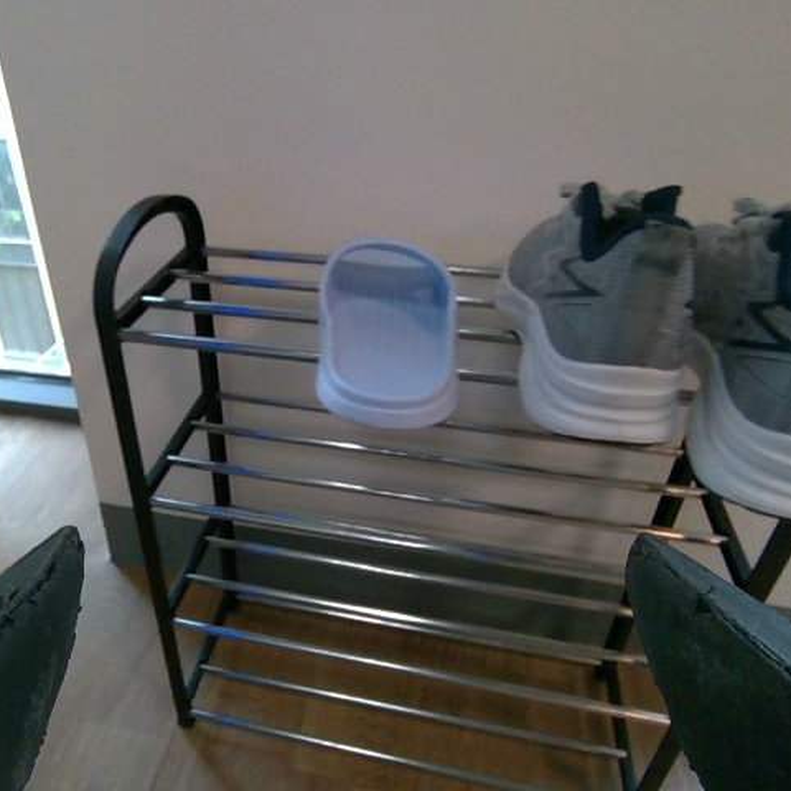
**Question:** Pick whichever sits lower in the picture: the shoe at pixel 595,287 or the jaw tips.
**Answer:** the jaw tips

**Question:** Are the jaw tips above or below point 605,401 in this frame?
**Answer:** below

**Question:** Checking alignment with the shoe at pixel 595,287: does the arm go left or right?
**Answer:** right

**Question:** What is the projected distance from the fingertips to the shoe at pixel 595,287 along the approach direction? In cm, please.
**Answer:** 23.9

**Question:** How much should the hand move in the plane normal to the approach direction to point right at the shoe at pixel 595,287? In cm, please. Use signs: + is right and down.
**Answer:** 13.9, 4.5

